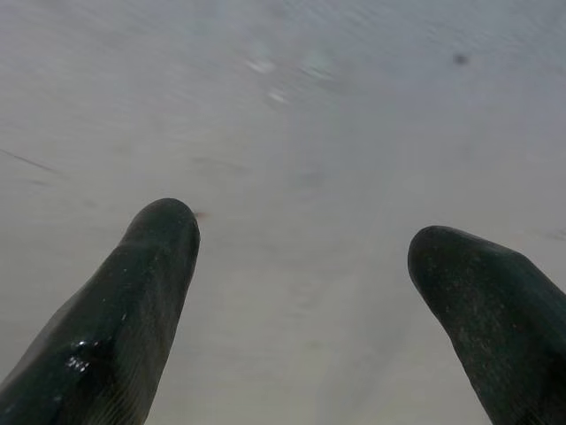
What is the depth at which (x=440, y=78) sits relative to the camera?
256mm

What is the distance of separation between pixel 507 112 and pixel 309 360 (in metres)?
0.371

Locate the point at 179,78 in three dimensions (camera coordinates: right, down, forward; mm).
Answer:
(-73, -93, 244)

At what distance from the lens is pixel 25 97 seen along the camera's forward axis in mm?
242

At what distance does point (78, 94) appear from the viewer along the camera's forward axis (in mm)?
244

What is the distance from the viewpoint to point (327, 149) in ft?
0.940

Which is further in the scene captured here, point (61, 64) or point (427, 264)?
point (61, 64)

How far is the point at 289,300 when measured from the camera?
15.72 inches

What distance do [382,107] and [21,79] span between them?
249 millimetres

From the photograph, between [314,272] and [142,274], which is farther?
[314,272]

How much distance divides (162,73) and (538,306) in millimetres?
246

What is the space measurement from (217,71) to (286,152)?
0.262 feet

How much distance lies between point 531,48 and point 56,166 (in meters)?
0.359

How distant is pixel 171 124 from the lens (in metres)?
0.264

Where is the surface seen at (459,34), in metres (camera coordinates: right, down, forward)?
(0.117, -0.121, 0.238)

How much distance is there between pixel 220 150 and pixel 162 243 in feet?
0.697

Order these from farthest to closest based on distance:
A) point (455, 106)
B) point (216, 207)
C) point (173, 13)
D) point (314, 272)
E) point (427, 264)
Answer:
point (314, 272) > point (216, 207) > point (455, 106) > point (173, 13) > point (427, 264)

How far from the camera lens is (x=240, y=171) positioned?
11.56 inches

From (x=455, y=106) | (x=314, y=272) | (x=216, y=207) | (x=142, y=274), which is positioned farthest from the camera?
(x=314, y=272)

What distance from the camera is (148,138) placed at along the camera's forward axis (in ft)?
0.884

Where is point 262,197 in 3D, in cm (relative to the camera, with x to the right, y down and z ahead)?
(-2.0, -1.5, 31.1)

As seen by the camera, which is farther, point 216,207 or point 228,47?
point 216,207

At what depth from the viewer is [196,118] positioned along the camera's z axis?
0.263 meters
